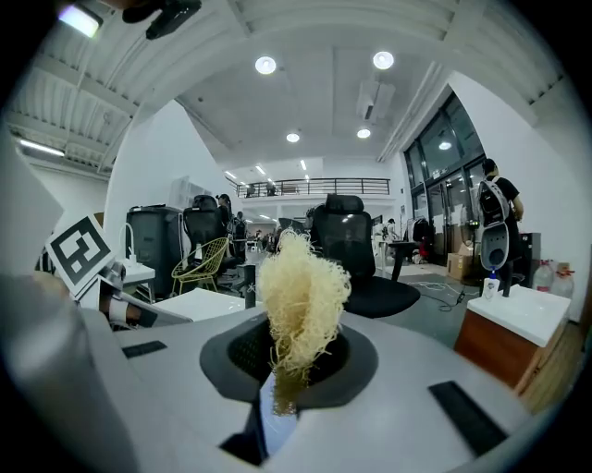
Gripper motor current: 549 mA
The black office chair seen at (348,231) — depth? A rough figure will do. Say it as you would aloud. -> one hundred seven centimetres
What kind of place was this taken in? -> A large, open office or workshop
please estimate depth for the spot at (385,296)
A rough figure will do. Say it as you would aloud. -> sixty-four centimetres
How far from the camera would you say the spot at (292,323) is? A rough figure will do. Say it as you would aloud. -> seven centimetres
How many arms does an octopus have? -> An octopus has eight arms.
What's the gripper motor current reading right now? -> 549 mA
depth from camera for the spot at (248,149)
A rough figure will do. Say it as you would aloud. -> five hundred ninety-five centimetres
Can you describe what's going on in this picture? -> A fisheye view shows a gripper with a tangled, stringy pale yellow clump in front of it. Behind it is a large, bright room with office chairs, a railed upper level and tall windows on the right. A person in dark clothing stands near the windows, and a black-and-white square marker is visible on the left.
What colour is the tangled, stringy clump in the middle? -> Pale yellow
